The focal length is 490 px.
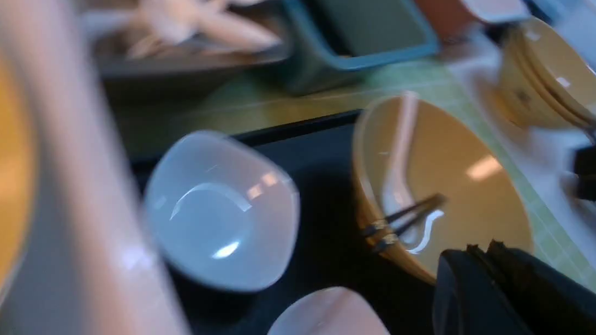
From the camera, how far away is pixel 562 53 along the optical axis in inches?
33.10

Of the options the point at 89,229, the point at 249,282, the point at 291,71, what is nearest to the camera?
the point at 89,229

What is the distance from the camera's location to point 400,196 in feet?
1.74

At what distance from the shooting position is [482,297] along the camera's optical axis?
9.3cm

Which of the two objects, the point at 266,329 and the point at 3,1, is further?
the point at 266,329

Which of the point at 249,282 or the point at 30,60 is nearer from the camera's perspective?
the point at 30,60

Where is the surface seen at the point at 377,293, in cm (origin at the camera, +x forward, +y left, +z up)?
(45.3, -7.3, -11.5)

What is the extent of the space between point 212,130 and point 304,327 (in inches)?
7.95

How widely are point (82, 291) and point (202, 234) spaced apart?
0.18 metres

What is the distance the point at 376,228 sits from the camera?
41.1cm

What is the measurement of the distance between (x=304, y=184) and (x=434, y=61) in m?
0.41

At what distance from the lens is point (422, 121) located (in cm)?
54.1

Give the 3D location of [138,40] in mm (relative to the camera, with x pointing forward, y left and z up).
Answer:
(372, 120, 96)

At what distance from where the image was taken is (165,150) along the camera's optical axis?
0.43 m

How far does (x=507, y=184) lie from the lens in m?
0.52

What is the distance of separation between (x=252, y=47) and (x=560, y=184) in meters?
0.58

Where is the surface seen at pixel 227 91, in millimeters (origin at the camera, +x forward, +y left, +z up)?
(507, 73, 79)

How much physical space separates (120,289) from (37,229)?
44mm

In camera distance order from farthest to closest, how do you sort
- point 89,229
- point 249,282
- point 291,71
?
point 291,71
point 249,282
point 89,229

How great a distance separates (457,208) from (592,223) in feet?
1.09

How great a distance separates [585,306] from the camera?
0.299 ft

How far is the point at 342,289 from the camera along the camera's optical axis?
0.40 meters

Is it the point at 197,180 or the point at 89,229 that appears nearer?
the point at 89,229
